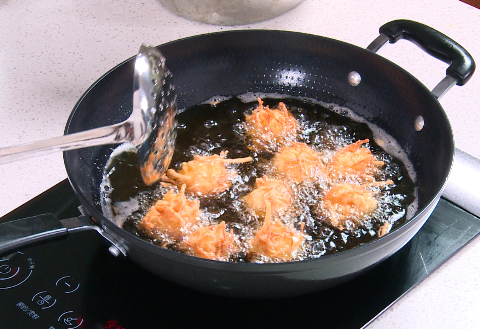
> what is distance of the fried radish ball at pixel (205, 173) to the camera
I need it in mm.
714
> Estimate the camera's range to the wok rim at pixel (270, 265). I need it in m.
0.555
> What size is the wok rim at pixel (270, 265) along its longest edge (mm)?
283
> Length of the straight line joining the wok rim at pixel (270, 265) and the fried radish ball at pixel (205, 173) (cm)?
18.2
